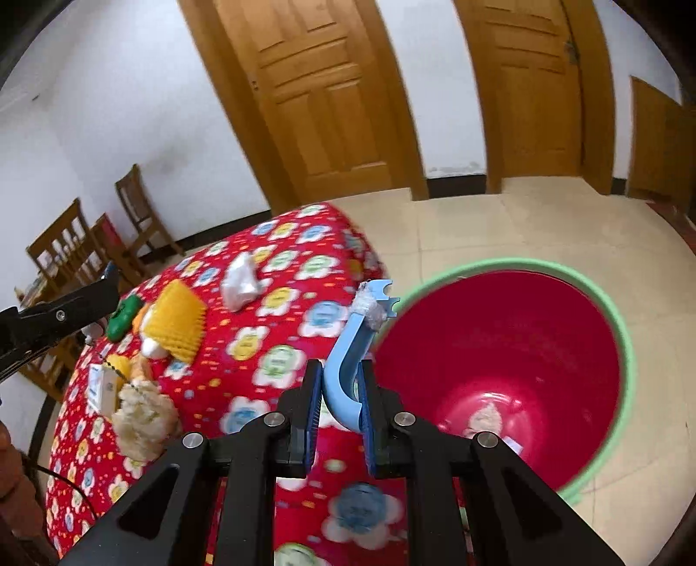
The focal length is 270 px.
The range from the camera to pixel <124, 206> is 1640 millimeters.
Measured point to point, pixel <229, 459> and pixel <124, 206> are 2555 millimeters apart.
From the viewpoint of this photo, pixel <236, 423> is 168 millimeters away.
